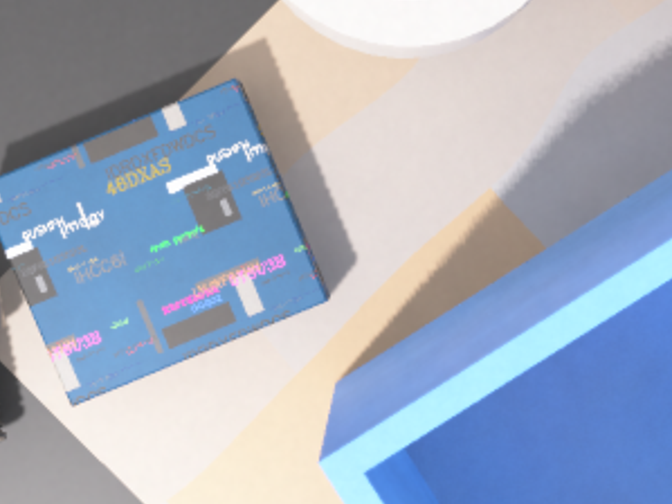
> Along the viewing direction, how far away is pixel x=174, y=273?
54.9 cm
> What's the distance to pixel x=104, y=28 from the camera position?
57.3 cm
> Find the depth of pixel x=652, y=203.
50.4 cm
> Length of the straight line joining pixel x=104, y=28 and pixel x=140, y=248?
7.6 cm
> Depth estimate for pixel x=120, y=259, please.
54.9 cm
